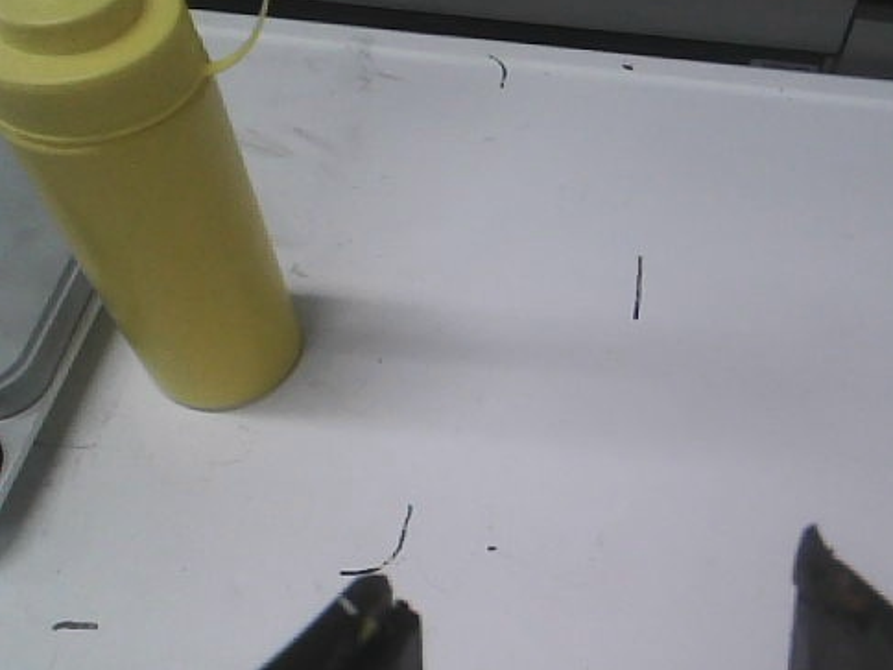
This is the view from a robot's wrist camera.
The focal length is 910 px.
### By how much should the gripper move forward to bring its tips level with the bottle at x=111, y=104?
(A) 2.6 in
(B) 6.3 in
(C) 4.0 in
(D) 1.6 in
B

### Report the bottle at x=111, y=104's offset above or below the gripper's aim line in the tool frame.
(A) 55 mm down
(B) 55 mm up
B

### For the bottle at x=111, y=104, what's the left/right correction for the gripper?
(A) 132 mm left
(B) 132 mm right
A

